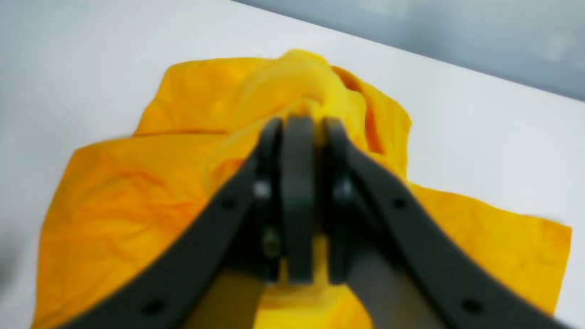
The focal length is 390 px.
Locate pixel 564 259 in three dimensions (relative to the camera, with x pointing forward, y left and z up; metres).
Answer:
(0.344, -0.250, -0.087)

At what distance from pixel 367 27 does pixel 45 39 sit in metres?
0.41

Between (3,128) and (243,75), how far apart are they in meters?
0.25

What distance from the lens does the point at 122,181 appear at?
1.257 feet

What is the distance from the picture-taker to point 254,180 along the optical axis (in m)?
0.09

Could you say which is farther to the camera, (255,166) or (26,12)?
(26,12)

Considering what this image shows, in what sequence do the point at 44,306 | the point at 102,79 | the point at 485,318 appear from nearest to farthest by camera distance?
the point at 485,318 → the point at 44,306 → the point at 102,79

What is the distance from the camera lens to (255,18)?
1.652 ft

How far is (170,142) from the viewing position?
1.308 ft

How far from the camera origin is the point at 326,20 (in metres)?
0.56

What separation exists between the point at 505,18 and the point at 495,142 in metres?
0.16

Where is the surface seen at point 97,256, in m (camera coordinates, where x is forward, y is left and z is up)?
(0.349, 0.168, -0.080)

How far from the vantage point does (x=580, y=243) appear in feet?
1.16

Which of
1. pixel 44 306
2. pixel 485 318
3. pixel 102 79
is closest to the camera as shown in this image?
pixel 485 318

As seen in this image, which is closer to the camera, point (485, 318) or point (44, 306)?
point (485, 318)

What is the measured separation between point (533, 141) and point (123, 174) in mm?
423

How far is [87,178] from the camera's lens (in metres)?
0.39

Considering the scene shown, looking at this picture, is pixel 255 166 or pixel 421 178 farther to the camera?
pixel 421 178

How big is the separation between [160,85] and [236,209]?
0.40m

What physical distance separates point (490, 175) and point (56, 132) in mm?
448

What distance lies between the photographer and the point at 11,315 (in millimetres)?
330

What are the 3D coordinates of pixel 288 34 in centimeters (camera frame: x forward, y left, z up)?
(48.9, 0.4, 16.2)

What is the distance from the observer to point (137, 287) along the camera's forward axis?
0.06 meters
